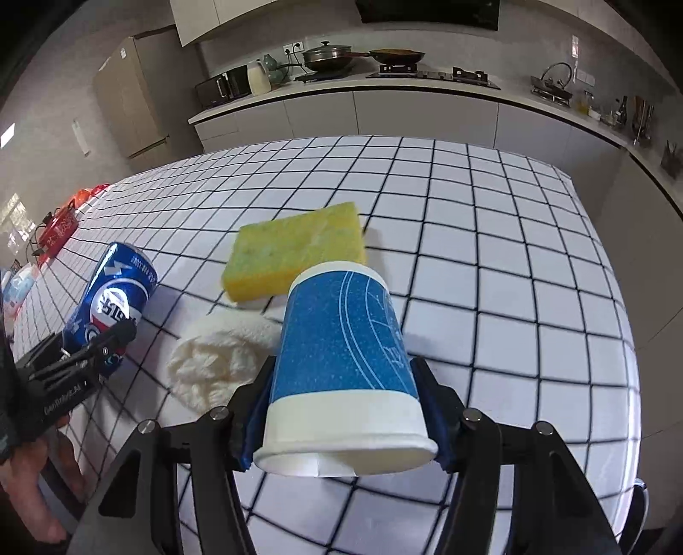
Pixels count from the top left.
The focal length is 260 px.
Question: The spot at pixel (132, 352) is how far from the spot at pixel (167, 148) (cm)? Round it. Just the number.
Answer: 205

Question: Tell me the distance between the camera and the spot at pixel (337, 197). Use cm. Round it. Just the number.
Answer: 24

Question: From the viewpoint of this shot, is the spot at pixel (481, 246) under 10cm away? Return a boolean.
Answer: false

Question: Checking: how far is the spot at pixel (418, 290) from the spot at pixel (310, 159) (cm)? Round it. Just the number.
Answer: 24

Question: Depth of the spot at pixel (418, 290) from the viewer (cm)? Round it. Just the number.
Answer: 16

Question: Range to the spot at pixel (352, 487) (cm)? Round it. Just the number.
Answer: 10

